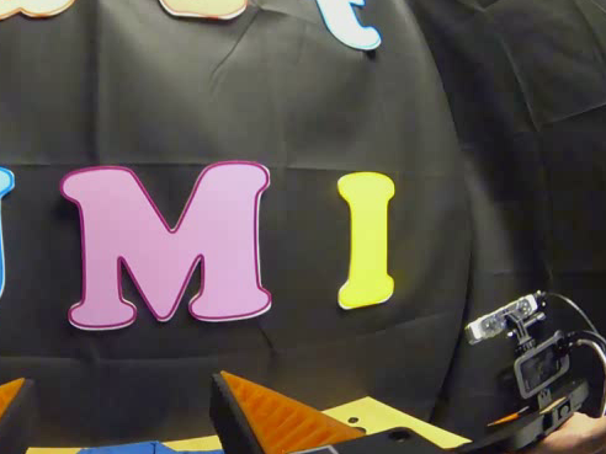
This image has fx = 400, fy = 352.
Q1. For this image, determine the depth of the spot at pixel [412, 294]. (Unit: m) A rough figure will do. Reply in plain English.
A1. The camera depth at the spot at pixel [412, 294] is 0.86m.

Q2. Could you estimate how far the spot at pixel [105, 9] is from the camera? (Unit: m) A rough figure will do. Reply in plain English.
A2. In this image, the depth of the spot at pixel [105, 9] is roughly 0.52m.

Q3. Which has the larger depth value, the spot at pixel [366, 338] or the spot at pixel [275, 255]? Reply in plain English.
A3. In this photo, of the spot at pixel [366, 338] and the spot at pixel [275, 255], the more distant one is the spot at pixel [366, 338].

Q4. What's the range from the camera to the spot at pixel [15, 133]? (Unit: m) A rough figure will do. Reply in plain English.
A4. The camera is separated from the spot at pixel [15, 133] by 0.46m.

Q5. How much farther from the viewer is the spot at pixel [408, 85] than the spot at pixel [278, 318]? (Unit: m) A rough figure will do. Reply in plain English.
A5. The spot at pixel [408, 85] is farther from the camera than the spot at pixel [278, 318] by 0.14m.

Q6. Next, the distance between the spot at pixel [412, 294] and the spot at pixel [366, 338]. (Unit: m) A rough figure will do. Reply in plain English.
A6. The distance separating the spot at pixel [412, 294] and the spot at pixel [366, 338] is roughly 0.15m.

